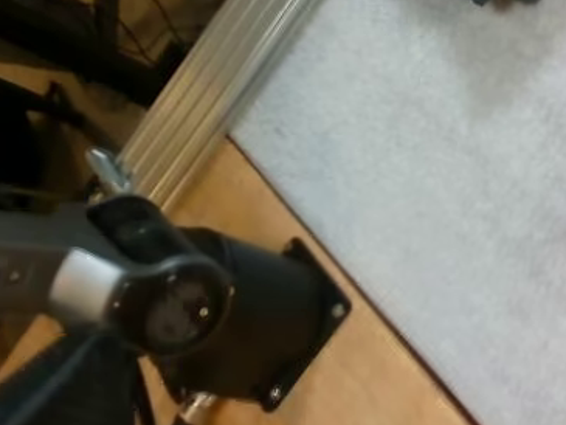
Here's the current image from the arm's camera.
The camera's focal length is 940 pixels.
the depth at the aluminium rail at (269, 20) (metres)? No need to be exact.
=> 0.74
Please tell me the depth of pixel (469, 10) as seen from the camera. [metres] No need to be exact.
=> 0.59
What's the range from the camera to pixel (143, 324) (metres)? No need to be exact.
=> 0.47
Distance from camera: which is greater, pixel (407, 114) or pixel (160, 276)?
=> pixel (407, 114)
For this image, determine the depth of pixel (500, 50). [metres] No need to be exact.
=> 0.56
Say the depth of pixel (445, 39). [metres] No need to be exact.
=> 0.60
